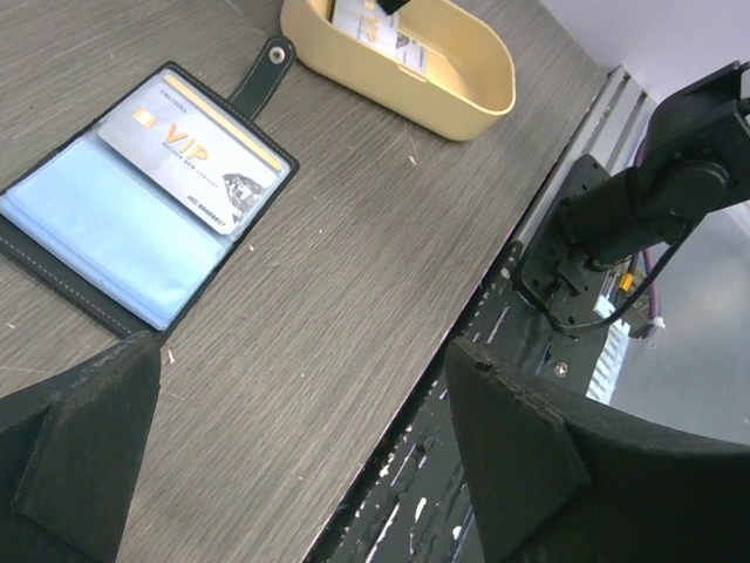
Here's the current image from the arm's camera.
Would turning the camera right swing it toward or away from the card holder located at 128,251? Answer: away from
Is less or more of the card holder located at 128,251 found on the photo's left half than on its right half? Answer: more
